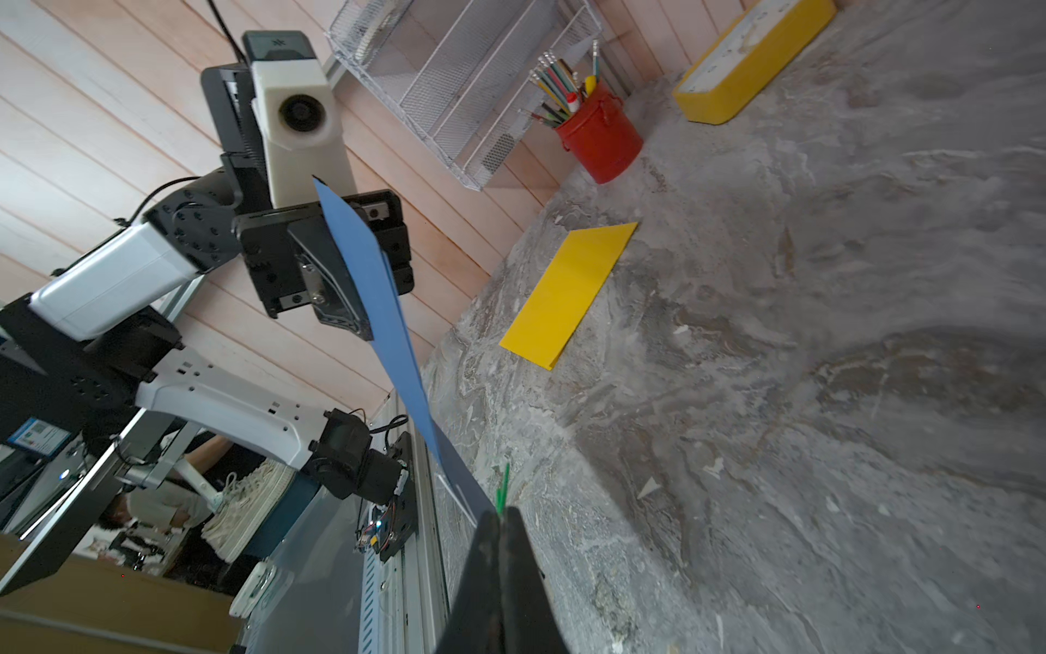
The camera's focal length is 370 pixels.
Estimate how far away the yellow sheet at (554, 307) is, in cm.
50.3
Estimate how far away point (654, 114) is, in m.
0.596
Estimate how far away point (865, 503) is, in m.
0.184
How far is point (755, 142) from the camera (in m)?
0.382
